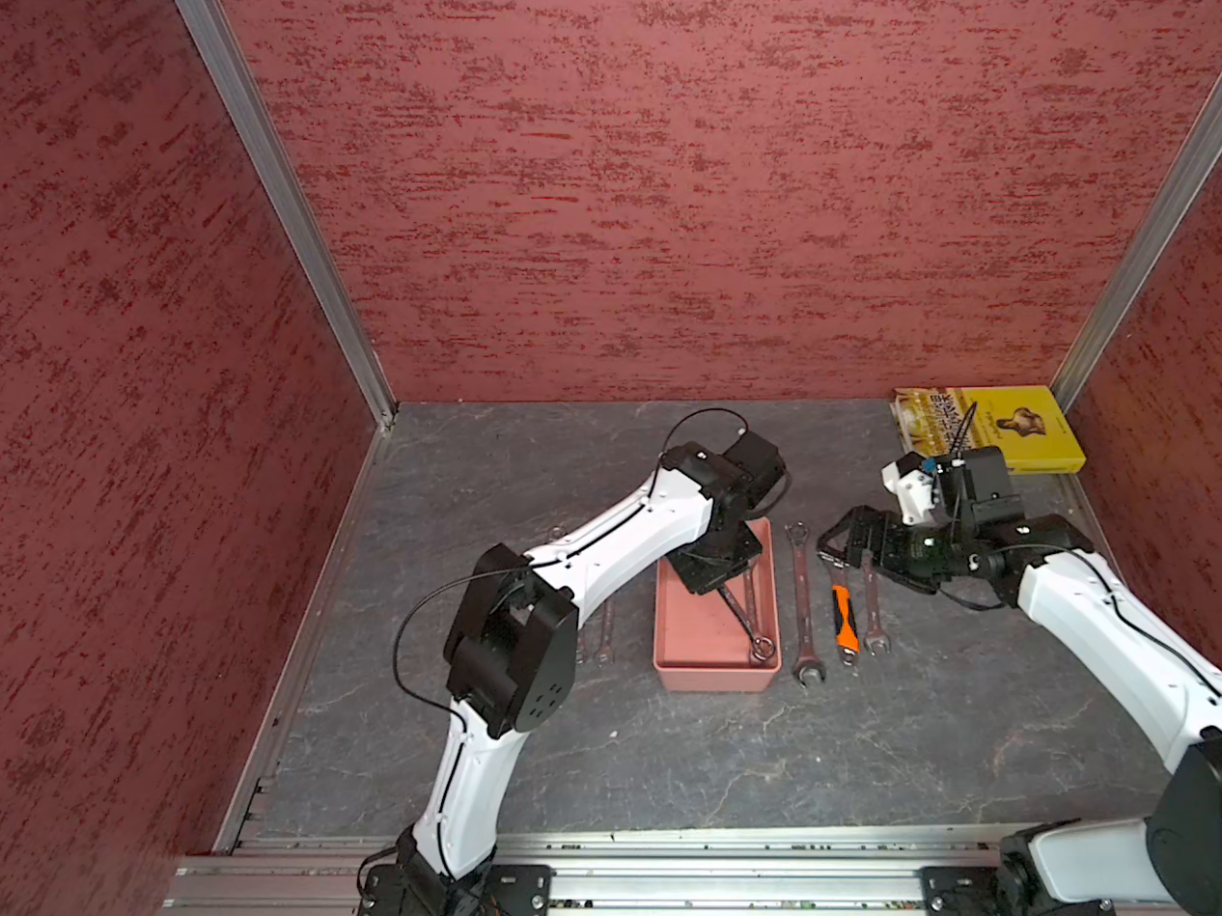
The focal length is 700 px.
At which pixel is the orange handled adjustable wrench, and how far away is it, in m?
(846, 624), 0.960 m
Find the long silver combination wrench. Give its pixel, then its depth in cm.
(807, 667), 91.9 cm
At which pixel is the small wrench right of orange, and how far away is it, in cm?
(875, 645), 94.6 cm
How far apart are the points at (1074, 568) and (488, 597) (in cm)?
46.9
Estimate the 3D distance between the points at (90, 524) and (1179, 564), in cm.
127.4
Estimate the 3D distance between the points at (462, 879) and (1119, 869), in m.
0.556
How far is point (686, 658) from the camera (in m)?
0.931
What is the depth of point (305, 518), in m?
1.027
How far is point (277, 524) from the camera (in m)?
0.956
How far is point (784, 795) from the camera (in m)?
0.831
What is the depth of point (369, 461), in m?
1.221
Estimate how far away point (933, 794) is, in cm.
83.6
